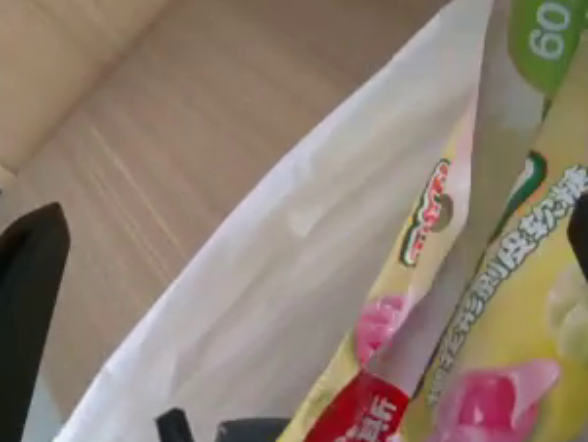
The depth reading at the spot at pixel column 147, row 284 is 39.1 cm.
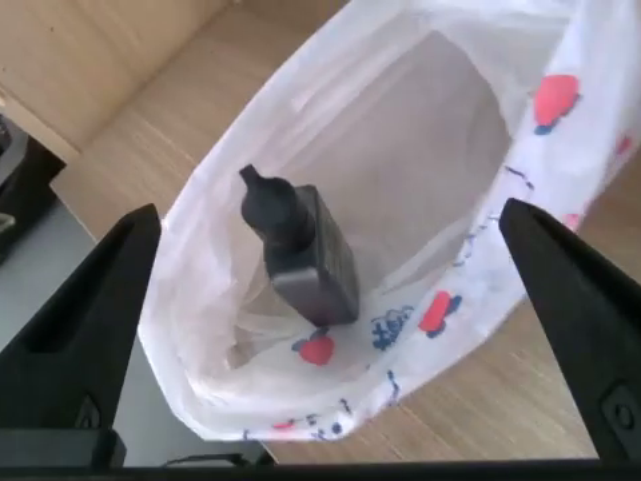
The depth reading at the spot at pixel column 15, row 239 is 145.5 cm.
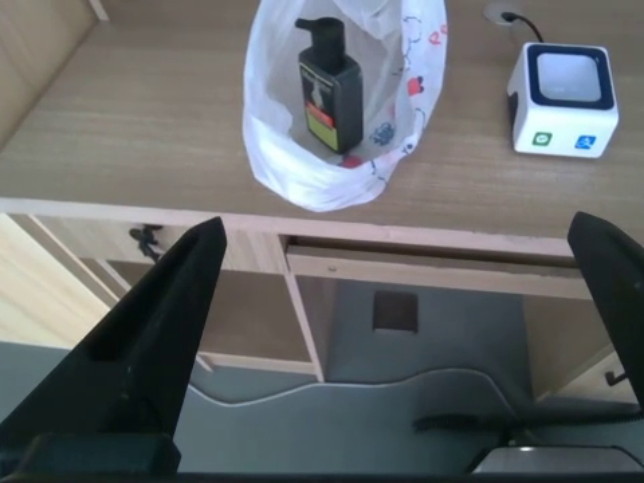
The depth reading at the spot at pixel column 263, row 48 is 41.3 cm.
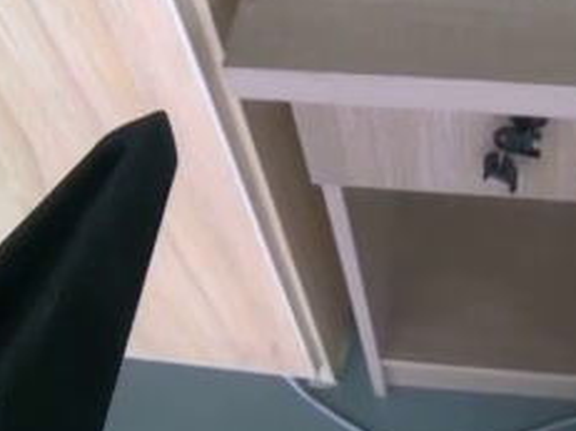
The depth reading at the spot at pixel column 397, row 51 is 44.5 cm.
